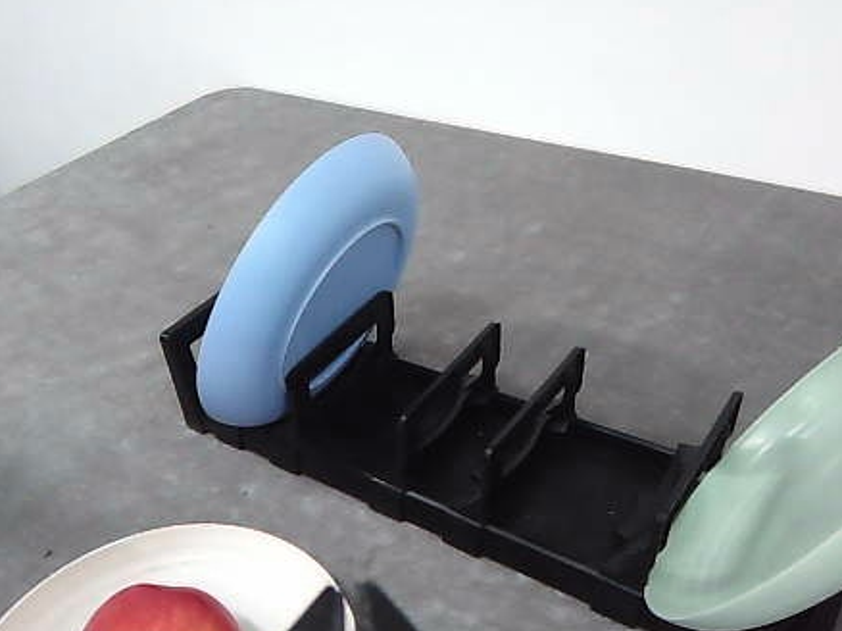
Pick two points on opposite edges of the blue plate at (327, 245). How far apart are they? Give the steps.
Real size ≈ 18.3 cm
Edges: (200, 397), (407, 162)
Size in the image = √((407 − 200)² + (397 − 162)²) = 313 px
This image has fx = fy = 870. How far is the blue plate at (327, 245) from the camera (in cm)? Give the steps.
Distance = focal length × real size ÷ size in the image = 870 × 18.3 ÷ 313 = 50.9 cm
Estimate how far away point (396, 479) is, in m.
0.500
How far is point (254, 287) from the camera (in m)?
0.448
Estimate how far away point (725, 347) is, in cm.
59.7
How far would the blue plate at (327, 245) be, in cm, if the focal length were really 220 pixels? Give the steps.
Distance = focal length × real size ÷ size in the image = 220 × 18.3 ÷ 313 = 12.9 cm
